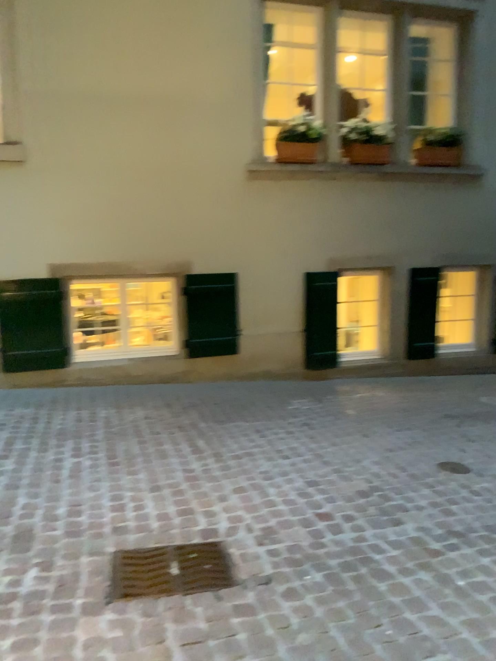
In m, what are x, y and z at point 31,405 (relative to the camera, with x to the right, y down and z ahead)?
(-1.73, 0.66, 4.38)

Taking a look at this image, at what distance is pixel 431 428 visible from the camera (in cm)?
413

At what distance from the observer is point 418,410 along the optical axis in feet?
15.0

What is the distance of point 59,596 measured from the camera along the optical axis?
204 centimetres

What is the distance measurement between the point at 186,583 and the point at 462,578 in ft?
3.64

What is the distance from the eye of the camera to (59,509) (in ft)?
8.96

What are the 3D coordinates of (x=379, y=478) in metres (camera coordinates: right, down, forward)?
(0.78, 0.91, 3.21)

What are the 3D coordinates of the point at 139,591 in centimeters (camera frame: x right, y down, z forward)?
(-41, 103, 210)

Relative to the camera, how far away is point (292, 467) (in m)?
3.34

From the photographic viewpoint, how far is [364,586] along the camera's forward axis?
84.4 inches

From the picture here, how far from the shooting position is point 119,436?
3762mm

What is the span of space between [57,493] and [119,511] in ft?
1.32

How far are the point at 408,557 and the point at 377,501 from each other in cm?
56

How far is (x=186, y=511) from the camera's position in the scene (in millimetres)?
2766

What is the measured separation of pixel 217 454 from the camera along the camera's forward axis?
3.51 m

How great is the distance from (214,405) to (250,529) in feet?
6.59
